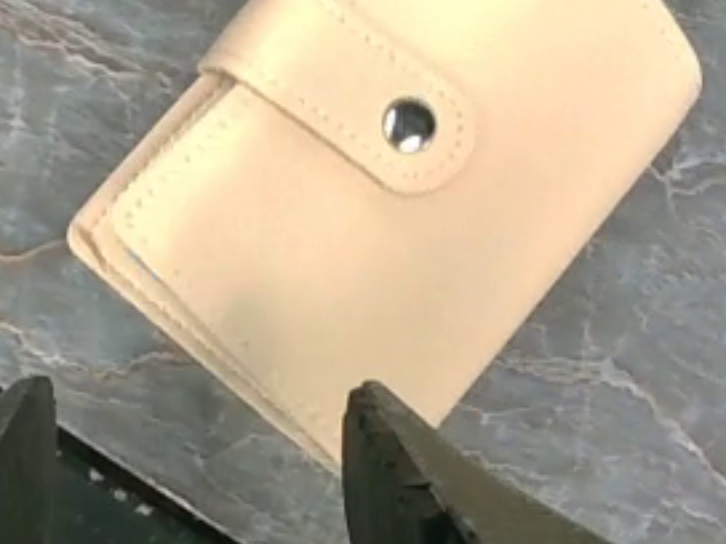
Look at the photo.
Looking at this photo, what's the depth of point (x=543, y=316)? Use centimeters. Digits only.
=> 23.0
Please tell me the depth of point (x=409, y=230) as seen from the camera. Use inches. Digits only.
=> 7.7
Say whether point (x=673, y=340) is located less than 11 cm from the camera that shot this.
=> no
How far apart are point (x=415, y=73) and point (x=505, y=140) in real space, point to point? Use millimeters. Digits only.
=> 22
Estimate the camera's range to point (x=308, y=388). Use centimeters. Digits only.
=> 19.4
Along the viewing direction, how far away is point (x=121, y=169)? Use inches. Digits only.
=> 7.6
